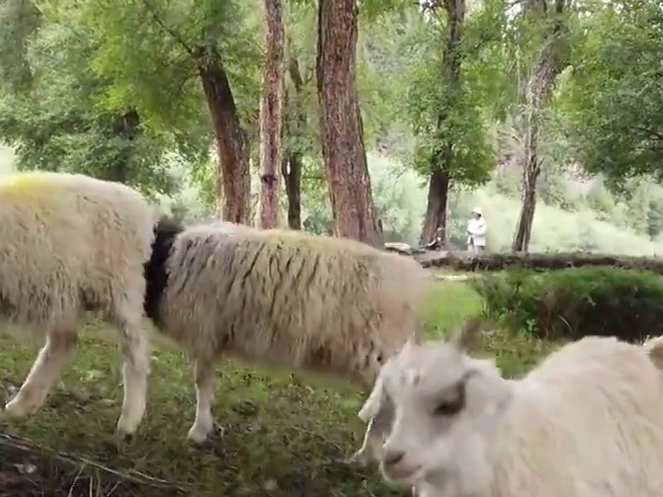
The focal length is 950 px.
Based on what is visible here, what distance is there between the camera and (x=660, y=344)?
11.6 feet

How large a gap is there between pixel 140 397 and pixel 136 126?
36.4 feet

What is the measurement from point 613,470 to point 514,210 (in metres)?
19.0

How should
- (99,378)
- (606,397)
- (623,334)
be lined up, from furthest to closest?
1. (623,334)
2. (99,378)
3. (606,397)

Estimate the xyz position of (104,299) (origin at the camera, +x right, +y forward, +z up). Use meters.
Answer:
(-1.09, 4.49, -0.24)

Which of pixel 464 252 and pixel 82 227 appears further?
pixel 464 252

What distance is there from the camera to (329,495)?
3.81 meters

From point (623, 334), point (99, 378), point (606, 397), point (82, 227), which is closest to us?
point (606, 397)

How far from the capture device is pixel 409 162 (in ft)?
65.6

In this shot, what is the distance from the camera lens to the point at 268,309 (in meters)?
4.49

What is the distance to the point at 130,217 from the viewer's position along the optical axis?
4612 millimetres

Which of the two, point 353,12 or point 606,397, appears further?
point 353,12

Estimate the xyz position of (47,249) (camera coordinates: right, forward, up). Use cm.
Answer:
(-131, 430, 0)

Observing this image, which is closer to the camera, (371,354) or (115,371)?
(371,354)

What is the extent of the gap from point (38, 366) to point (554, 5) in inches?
711

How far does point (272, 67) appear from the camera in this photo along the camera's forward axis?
36.6 ft

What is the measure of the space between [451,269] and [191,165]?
4809mm

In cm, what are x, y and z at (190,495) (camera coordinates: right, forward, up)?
(-51, 337, -89)

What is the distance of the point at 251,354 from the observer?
15.1 ft

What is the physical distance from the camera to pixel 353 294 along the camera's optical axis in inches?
177

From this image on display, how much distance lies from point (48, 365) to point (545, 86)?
17.4 metres

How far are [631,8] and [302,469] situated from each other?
16.1 m

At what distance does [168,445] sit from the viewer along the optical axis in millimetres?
4170
